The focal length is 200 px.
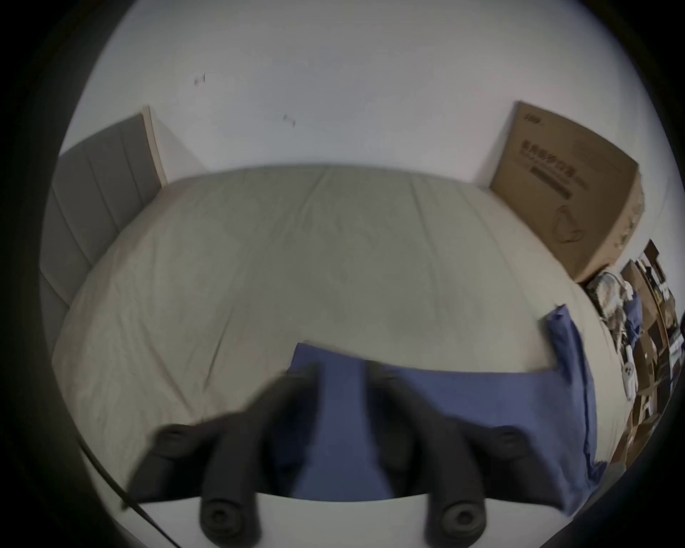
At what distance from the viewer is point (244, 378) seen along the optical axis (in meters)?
0.18

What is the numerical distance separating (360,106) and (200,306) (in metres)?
0.73

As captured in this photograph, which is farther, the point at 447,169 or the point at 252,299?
the point at 447,169

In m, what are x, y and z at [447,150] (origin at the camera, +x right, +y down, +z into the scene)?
(0.427, -0.508, 0.654)

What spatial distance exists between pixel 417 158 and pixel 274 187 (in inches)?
22.27

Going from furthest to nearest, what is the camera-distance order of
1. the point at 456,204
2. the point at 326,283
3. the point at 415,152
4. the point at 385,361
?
the point at 415,152
the point at 456,204
the point at 326,283
the point at 385,361

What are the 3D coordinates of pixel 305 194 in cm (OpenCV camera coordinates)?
(-9.3, -19.8, 46.9)

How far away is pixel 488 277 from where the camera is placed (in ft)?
1.07

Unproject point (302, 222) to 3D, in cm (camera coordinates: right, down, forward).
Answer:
(-8.0, -10.3, 38.5)

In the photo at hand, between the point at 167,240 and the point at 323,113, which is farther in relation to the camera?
the point at 323,113

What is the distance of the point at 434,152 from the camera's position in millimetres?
664

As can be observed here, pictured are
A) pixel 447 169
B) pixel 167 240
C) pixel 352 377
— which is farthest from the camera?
pixel 447 169

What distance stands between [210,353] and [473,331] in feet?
1.16

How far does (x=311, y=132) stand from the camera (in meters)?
0.59

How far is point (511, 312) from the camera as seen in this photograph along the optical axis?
10.78 inches

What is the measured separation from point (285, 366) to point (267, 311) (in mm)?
78

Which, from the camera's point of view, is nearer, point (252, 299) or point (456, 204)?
point (252, 299)

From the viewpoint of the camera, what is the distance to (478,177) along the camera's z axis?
739 mm

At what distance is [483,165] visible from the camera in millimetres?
690

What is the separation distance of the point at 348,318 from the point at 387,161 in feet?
2.25

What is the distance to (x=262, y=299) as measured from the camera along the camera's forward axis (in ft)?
0.85

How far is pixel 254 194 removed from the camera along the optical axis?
0.46 meters

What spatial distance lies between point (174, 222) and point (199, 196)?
0.435 feet
